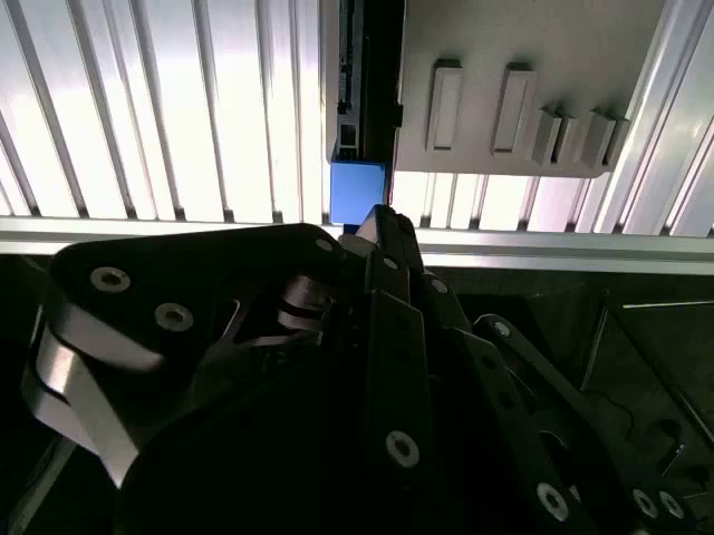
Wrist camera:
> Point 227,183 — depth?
About 13.4 in.
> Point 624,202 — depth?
About 13.4 in.
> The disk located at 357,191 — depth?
About 6.9 in.
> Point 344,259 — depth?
About 4.6 in.
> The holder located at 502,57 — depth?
About 11.0 in.
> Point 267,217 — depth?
About 14.0 in.
